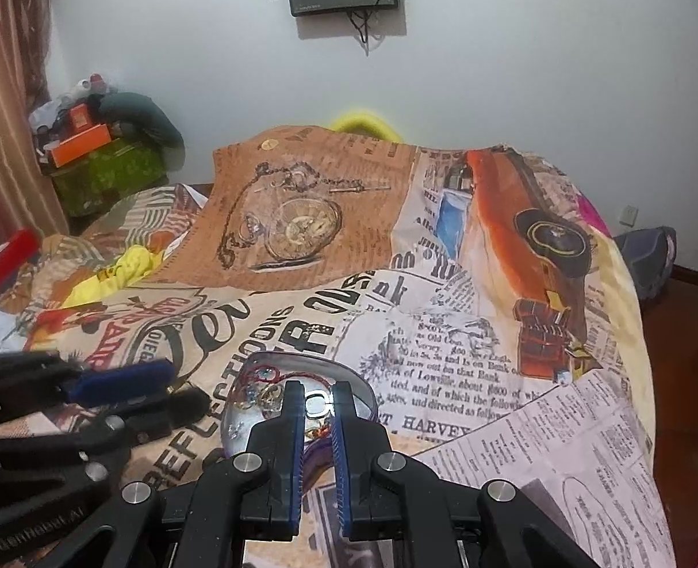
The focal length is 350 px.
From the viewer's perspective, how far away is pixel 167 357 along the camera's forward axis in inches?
11.78

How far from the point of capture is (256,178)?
1.980 ft

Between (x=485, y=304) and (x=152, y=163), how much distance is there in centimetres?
170.9

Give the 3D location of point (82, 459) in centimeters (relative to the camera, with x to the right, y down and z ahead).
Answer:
(-8.6, 5.7, 8.2)

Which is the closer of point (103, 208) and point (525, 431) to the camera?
point (525, 431)

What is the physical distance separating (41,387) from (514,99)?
1.453m

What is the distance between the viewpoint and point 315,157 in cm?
62.4

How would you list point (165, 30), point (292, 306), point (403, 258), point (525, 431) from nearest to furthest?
point (525, 431)
point (292, 306)
point (403, 258)
point (165, 30)

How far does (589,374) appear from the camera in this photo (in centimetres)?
25.2

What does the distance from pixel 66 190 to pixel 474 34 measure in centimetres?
188.8

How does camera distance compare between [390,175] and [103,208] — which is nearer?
[390,175]

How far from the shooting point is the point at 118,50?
124.6 cm

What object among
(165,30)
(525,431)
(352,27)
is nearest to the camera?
(525,431)

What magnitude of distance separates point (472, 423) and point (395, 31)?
132.1 centimetres

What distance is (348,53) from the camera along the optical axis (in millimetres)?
1154

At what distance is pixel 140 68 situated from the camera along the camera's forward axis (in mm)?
1306

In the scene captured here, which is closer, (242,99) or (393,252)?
(393,252)

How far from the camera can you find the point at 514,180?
0.615m

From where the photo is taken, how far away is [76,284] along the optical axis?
67.8 centimetres

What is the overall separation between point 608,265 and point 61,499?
0.672m

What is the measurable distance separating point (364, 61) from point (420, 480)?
1.407m

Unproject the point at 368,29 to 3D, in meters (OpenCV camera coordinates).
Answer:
(0.102, -0.941, 1.074)

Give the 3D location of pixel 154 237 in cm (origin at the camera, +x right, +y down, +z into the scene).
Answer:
(-53.6, -13.7, 88.1)
